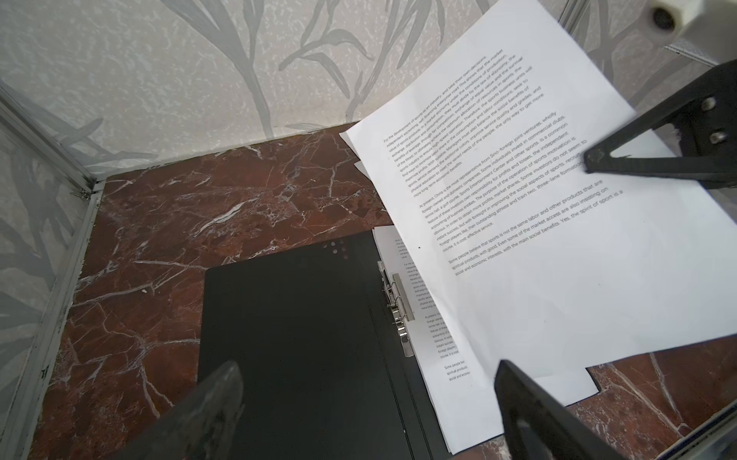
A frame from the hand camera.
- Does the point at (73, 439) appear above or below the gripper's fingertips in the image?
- In the image, the point at (73, 439) is below the gripper's fingertips.
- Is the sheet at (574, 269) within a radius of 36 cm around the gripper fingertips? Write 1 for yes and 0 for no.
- 1
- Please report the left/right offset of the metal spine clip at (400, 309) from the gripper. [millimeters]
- To line the gripper up with the metal spine clip at (400, 309), it needs to move 52 mm to the right.
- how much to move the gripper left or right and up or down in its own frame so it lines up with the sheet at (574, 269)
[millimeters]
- To line the gripper up with the sheet at (574, 269) in its own frame, it should move 168 mm to the right and 32 mm down.
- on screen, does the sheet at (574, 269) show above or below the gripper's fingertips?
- The sheet at (574, 269) appears above the gripper's fingertips in the frame.
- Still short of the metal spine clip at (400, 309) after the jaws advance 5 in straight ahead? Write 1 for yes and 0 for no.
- 1
